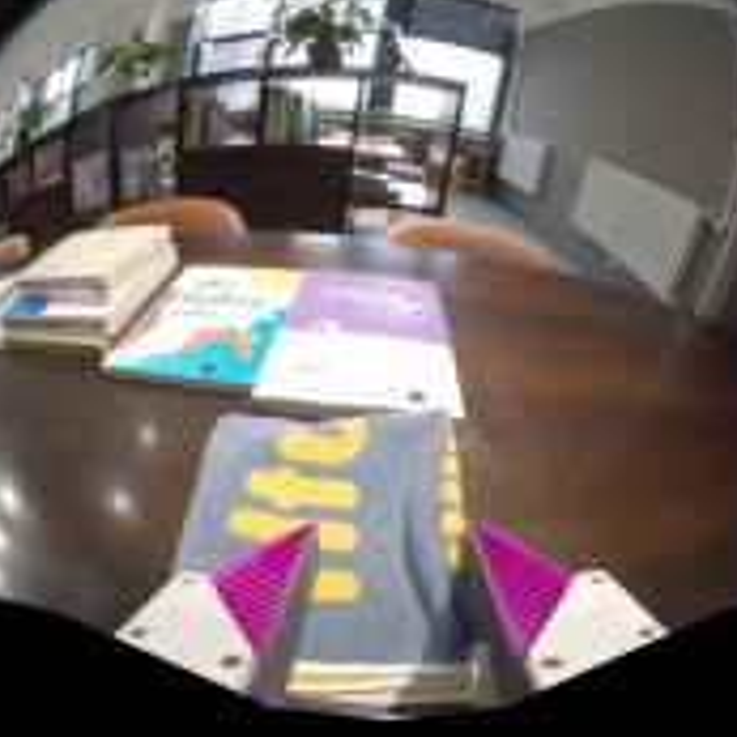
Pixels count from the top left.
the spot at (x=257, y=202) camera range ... 52.9 inches
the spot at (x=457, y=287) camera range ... 21.9 inches
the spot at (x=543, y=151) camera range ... 132.2 inches
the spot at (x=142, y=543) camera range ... 8.1 inches
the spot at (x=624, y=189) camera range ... 81.2 inches
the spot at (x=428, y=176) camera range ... 61.7 inches
